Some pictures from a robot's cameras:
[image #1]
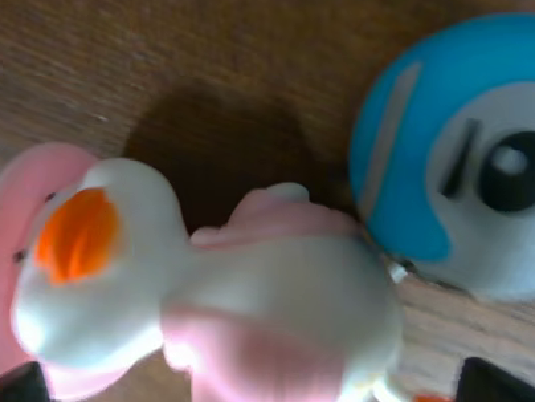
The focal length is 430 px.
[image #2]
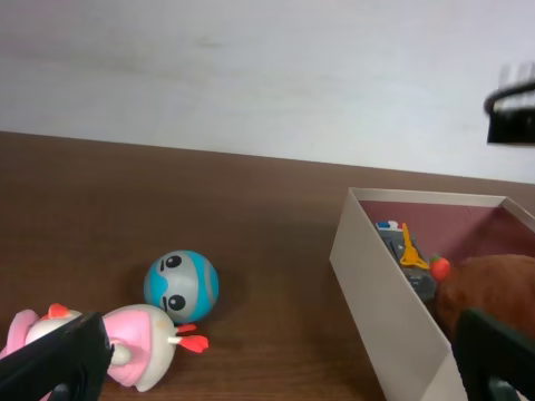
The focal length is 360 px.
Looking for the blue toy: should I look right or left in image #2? left
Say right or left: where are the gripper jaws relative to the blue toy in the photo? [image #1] left
